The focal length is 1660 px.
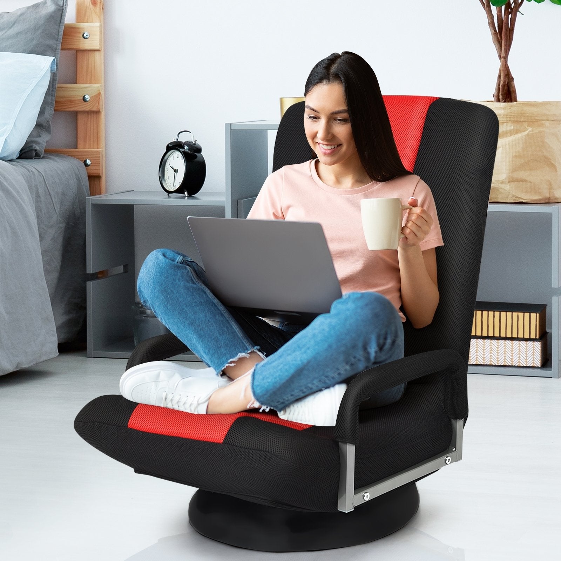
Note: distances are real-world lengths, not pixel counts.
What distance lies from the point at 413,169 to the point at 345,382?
77 centimetres

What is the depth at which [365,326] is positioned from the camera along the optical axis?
2.60m

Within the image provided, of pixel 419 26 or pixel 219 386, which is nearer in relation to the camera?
pixel 219 386

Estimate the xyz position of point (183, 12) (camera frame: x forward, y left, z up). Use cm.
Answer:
(654, 38, 106)

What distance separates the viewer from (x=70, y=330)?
6.31m

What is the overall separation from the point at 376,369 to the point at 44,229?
3.45 metres

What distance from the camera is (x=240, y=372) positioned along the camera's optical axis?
9.61 feet

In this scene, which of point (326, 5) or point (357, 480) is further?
point (326, 5)

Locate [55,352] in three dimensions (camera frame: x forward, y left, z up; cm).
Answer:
(568, 77, -25)

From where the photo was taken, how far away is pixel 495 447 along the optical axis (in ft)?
13.7

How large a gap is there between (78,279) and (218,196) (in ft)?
2.06

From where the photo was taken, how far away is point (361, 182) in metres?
3.28

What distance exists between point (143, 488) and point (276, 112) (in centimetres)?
303

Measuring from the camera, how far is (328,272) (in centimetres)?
271

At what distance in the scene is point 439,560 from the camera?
2.93 m

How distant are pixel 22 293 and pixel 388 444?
2.82m

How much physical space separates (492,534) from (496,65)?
315 centimetres

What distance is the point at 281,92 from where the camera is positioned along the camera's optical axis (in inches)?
253

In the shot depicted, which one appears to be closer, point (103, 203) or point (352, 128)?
point (352, 128)

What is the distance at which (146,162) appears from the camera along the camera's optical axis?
266 inches

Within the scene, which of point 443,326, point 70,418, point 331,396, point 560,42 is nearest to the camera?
point 331,396

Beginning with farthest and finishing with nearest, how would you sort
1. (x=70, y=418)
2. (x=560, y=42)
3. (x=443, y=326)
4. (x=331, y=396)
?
(x=560, y=42), (x=70, y=418), (x=443, y=326), (x=331, y=396)

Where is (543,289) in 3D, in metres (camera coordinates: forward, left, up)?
(6.10, -0.97, -0.03)
